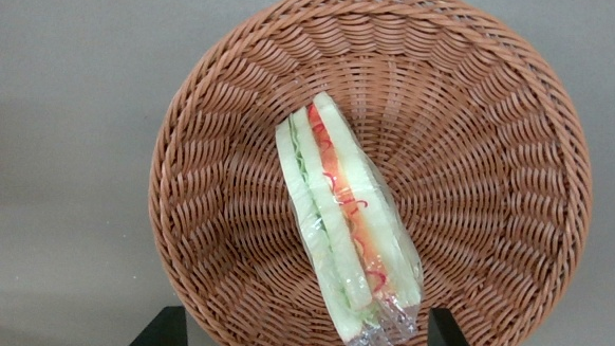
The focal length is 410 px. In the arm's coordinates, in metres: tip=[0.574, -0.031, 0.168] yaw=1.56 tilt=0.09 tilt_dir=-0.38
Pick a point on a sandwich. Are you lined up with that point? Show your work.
Sandwich: pixel (343, 224)
Where the gripper would land: (321, 248)
Offset right in the picture ~ 0.012 m
Offset up in the picture ~ 0.012 m
Picture right, in the arm's axes = (cos(yaw), sin(yaw)) = (cos(1.56), sin(1.56)) = (0.011, 1.000)
Picture up, in the arm's axes = (-sin(yaw), cos(yaw)) = (-1.000, 0.011)
Move = offset right * picture right + offset up * picture up = 0.012 * (0.011, 1.000) + 0.012 * (-1.000, 0.011) = (-0.012, 0.012) m
New position = tip + move = (0.574, -0.031) + (-0.012, 0.012) = (0.562, -0.019) m
Distance to move = sqrt((-0.012)**2 + 0.012**2) = 0.017 m
Lined up (within 0.02 m)? 0.017 < 0.02, so yes
